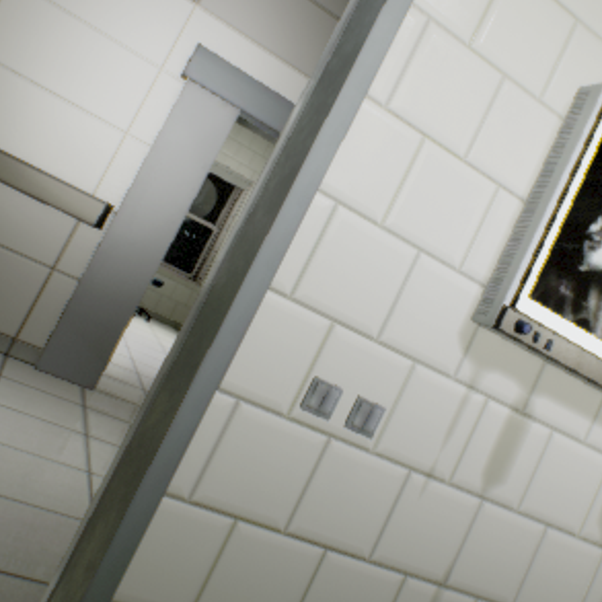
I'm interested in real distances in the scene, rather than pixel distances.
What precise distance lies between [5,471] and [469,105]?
2282mm

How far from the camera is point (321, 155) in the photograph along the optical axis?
1471mm

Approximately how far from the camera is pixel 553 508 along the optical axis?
1.87 m

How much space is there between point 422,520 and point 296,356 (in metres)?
0.58

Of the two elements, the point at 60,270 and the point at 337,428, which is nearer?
the point at 337,428

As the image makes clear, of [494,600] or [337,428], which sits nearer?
[337,428]

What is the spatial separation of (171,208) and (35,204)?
0.83 m

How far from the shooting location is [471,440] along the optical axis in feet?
5.71

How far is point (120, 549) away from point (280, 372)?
1.63 feet

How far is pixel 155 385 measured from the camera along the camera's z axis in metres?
1.70

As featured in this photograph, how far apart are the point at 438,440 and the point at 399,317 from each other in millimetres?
352

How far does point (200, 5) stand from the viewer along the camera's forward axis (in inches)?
172

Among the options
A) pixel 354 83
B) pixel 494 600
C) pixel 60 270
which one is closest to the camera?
pixel 354 83

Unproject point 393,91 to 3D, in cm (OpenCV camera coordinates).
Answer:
(22, -50, 152)

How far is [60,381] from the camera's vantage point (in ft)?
14.3

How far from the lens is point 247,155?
9.67m

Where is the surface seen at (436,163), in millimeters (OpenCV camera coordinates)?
(338, -342, 1582)

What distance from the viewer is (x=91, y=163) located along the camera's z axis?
433 cm

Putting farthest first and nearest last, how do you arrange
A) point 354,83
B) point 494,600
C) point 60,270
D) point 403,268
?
point 60,270
point 494,600
point 403,268
point 354,83

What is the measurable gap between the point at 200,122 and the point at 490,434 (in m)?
3.31

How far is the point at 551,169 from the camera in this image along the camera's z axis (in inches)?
64.6

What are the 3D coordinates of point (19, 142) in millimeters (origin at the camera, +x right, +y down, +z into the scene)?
(-1745, -1001, 4180)

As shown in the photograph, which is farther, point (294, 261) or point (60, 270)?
point (60, 270)
